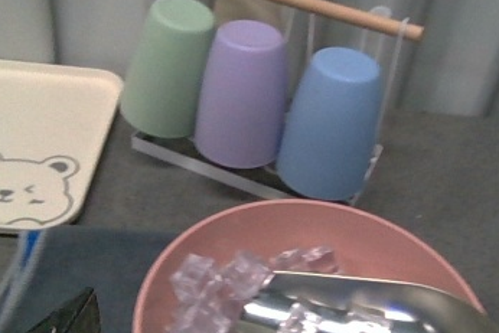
Which way should the camera pan to bring the pink bowl at (372, 247) to the centre of the view, left or right? right
A crop window starts centred on the image; to bring it closer to the pink bowl at (372, 247), should it slide left or right? right
